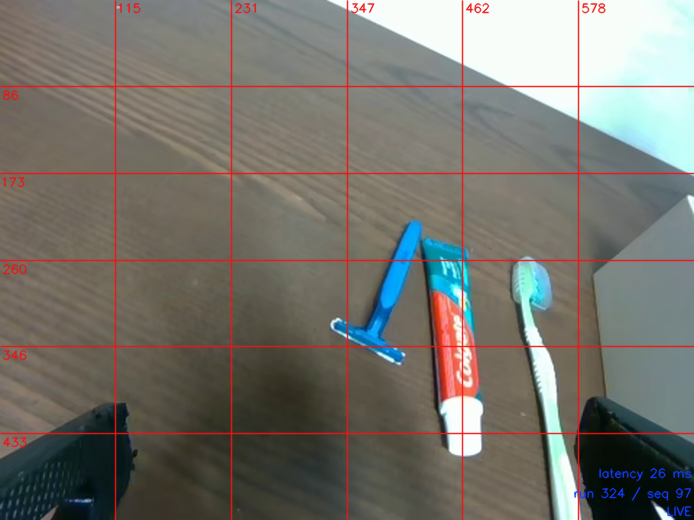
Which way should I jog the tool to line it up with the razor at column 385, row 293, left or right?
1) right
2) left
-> 1
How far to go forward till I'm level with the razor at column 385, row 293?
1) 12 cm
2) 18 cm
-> 2
